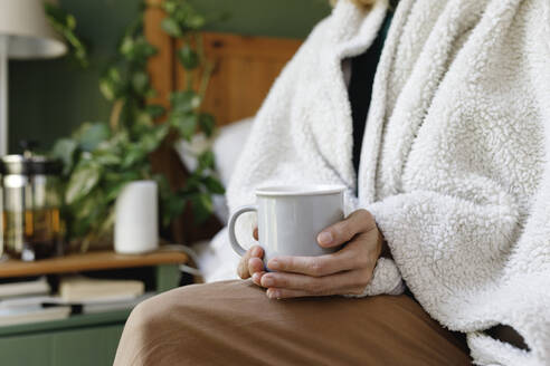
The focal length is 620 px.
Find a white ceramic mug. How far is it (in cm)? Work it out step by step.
Pixel: (292, 219)
Endpoints: (229, 239), (342, 203)
Span in pixels = sqrt((342 - 229)^2 + (239 - 203)^2) = 119 px
Real span ≈ 13.0 cm
Distance from the camera = focal length * real span / span in pixels = 620 * 13.0 / 119 = 67.7 cm
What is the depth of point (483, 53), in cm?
78.9
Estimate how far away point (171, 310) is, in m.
0.67
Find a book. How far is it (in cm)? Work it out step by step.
Pixel: (98, 289)
Endpoints: (59, 289), (144, 289)
Span in pixels = 144 - 59 = 85 px
Real span ≈ 15.4 cm
Distance from the camera = focal length * real span / span in pixels = 620 * 15.4 / 85 = 112.3 cm
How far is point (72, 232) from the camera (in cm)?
118.3
